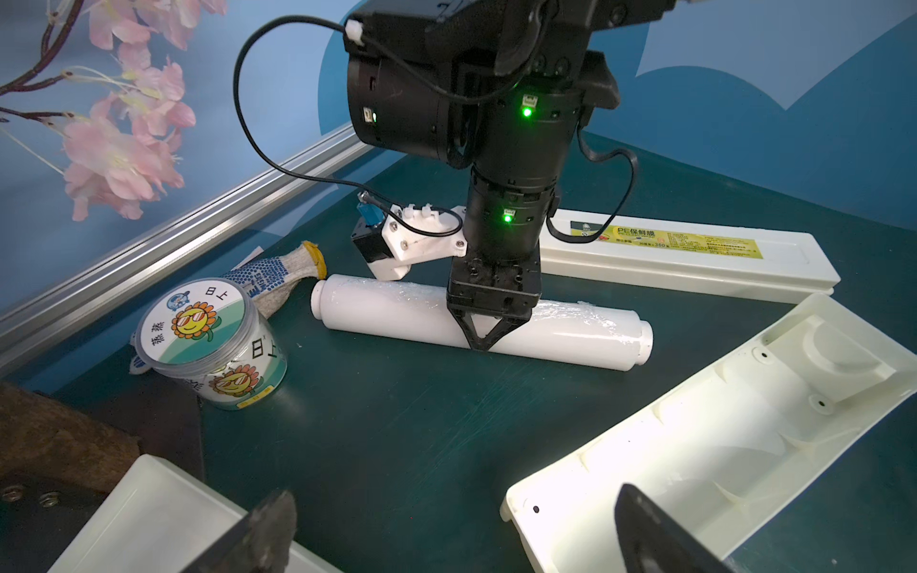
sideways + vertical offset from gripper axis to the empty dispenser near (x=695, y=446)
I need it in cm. Go 20.7 cm right and 13.4 cm down.
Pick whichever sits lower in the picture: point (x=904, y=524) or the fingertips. Point (x=904, y=524) is lower in the picture.
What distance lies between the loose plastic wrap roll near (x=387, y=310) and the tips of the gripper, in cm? Close to 22.2 cm.
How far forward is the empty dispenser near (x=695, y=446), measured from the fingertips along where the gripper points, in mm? I'd say 132 mm.
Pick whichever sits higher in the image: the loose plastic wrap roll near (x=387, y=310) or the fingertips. The loose plastic wrap roll near (x=387, y=310) is higher in the image.
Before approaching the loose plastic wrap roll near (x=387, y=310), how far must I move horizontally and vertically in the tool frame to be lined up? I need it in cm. Go 6.2 cm left and 5.1 cm down.
